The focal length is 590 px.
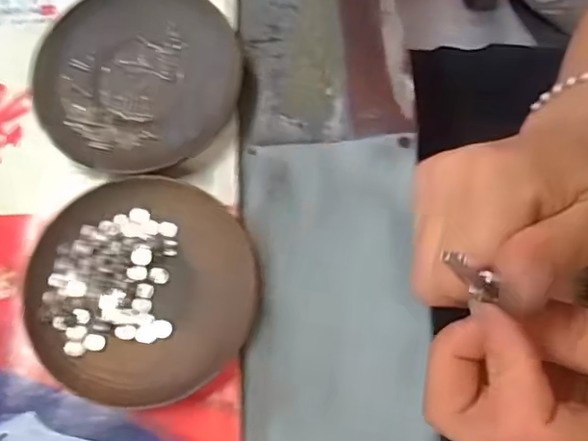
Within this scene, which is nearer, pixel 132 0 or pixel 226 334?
pixel 226 334

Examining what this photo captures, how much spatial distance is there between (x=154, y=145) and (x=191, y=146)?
0.068 ft

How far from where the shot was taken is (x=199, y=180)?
12.89 inches

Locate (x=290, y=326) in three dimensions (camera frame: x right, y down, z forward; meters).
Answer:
(-0.002, 0.054, 0.299)

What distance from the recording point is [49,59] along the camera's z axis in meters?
0.34

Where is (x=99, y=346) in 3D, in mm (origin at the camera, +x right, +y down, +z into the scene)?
(-98, 63, 296)

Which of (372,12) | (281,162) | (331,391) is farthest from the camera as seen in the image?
(372,12)

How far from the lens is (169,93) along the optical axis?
33.7 cm

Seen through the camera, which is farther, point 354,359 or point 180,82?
point 180,82

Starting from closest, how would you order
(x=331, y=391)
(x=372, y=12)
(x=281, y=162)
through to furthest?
(x=331, y=391)
(x=281, y=162)
(x=372, y=12)

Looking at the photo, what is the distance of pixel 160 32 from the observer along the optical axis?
344 mm

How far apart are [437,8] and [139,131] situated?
81.8 centimetres

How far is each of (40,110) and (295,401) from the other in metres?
0.21

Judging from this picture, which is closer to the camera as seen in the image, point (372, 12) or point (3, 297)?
point (3, 297)

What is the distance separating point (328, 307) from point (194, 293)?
0.228ft

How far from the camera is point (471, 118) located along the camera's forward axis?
45.3cm

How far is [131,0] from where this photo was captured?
0.35 meters

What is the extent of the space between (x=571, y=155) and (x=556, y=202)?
2.0cm

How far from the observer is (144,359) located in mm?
294

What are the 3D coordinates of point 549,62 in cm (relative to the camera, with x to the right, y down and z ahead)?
(20.1, -12.5, 46.5)

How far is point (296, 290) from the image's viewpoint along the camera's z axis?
0.998 ft

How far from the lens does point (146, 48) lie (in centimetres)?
34.5
